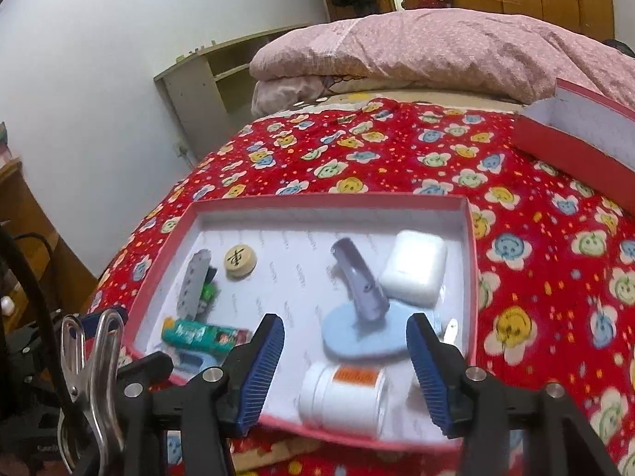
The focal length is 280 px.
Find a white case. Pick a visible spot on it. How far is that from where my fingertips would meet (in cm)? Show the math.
Where the fingertips would meet: pixel (348, 324), depth: about 12.9 cm
White case: pixel (414, 267), depth: about 18.6 cm
Forward = object depth - fingertip depth = 18.6 - 12.9 = 5.7 cm
Right of the fingertips: about 4.5 cm
Down from the fingertips: about -2.3 cm
Total distance = sqrt(forward^2 + right^2 + down^2) = sqrt(5.7^2 + 4.5^2 + (-2.3)^2) = 7.6 cm
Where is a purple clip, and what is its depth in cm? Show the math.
Position in the image: (363, 283)
Edges: (346, 285), (373, 275)
Span in pixels = sqrt((373 - 346)^2 + (285 - 275)^2) = 29 px
Physical span: about 2.0 cm
Distance from the camera = focal length * physical span / span in pixels = 280 * 2.0 / 29 = 19.3 cm
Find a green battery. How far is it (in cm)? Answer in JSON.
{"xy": [199, 335], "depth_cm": 19.0}
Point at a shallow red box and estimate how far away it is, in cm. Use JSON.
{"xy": [471, 260], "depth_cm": 17.5}
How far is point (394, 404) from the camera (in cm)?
15.4
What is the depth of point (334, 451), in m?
0.144
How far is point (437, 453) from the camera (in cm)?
13.0
